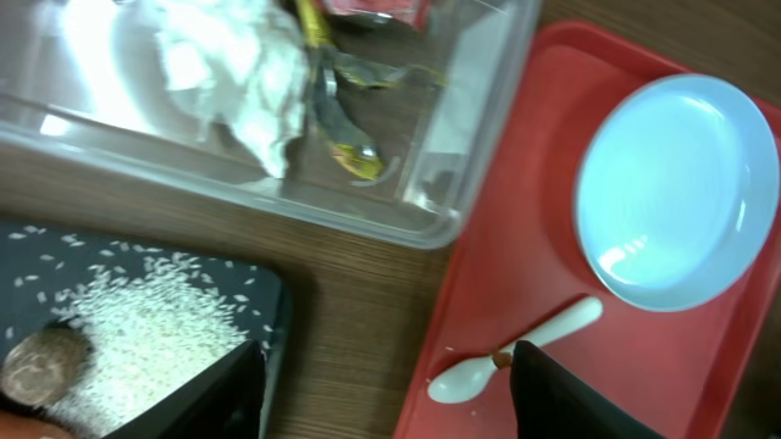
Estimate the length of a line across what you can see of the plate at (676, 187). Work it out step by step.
Physical span ≈ 18.6 cm
Edges: (623, 299), (730, 86)
Span in pixels = sqrt((730 - 623)^2 + (299 - 86)^2) = 238 px
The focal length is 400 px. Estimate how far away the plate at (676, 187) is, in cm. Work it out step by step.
Distance from the camera = focal length * physical span / span in pixels = 400 * 18.6 / 238 = 31.3 cm
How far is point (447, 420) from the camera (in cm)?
31.9
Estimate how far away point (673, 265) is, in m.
0.34
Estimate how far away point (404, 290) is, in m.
0.30
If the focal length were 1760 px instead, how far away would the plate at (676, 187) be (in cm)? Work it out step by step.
Distance from the camera = focal length * physical span / span in pixels = 1760 * 18.6 / 238 = 137.5 cm
